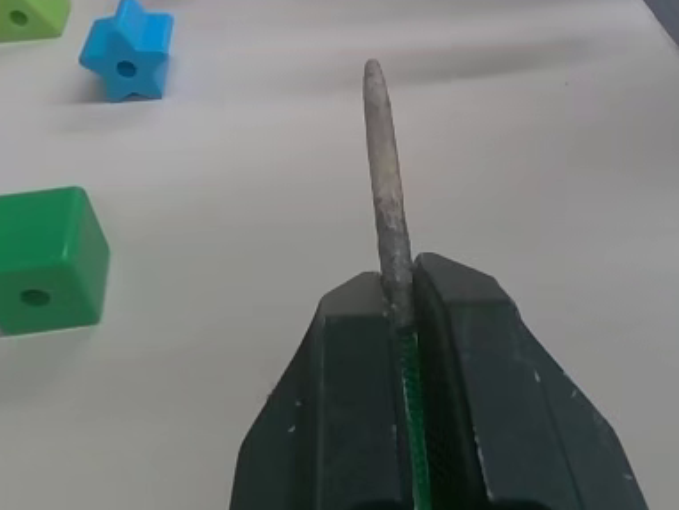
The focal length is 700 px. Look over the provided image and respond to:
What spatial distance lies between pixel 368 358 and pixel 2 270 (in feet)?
0.471

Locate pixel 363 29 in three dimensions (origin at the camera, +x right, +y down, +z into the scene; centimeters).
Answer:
(1.0, -9.8, 30.1)

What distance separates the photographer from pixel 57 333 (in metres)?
0.202

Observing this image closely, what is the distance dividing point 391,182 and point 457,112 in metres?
0.163

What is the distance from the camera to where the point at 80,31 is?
1.022 ft

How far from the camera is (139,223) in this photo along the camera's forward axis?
0.754 ft

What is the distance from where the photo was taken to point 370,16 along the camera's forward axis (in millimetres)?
307

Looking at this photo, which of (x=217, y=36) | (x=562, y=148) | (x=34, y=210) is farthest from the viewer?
(x=217, y=36)

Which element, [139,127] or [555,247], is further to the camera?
[139,127]

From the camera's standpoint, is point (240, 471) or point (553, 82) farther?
point (553, 82)

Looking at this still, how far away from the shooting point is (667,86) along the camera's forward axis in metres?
0.264

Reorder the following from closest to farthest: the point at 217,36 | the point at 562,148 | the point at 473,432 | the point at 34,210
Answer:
1. the point at 473,432
2. the point at 34,210
3. the point at 562,148
4. the point at 217,36

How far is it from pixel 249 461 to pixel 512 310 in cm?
3.3

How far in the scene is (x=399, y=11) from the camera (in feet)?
1.016

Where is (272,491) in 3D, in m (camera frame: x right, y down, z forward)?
(-0.006, 0.021, 0.063)

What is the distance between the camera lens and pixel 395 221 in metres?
0.098

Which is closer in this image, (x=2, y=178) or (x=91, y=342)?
(x=91, y=342)

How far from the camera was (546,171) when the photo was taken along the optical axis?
0.236m

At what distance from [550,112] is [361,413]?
0.215 m

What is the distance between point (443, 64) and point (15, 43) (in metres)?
0.190

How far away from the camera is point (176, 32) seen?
30.7 centimetres

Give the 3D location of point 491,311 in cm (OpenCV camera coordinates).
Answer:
(1.7, 0.6, 7.8)

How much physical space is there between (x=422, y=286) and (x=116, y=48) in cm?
21.1
